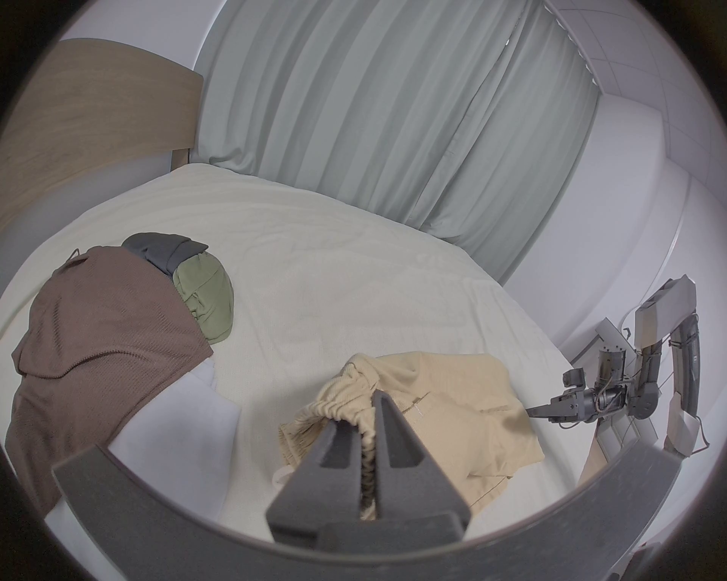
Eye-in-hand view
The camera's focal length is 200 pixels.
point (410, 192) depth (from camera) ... 1.192 metres
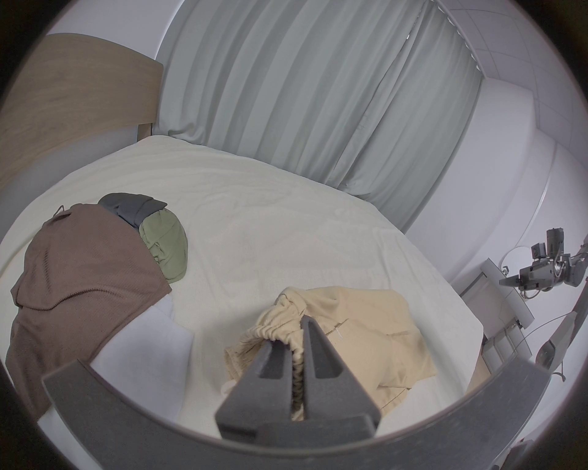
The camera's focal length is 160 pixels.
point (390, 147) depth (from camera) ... 1.150 metres
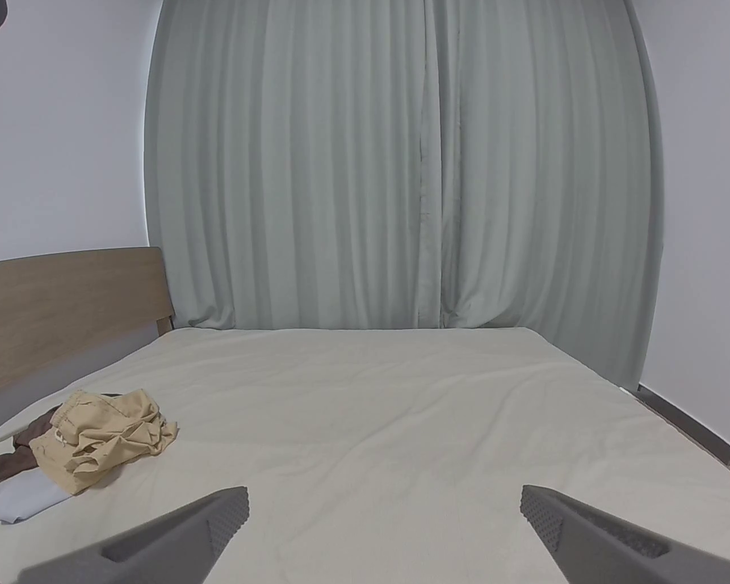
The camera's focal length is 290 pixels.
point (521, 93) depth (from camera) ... 1.208 metres
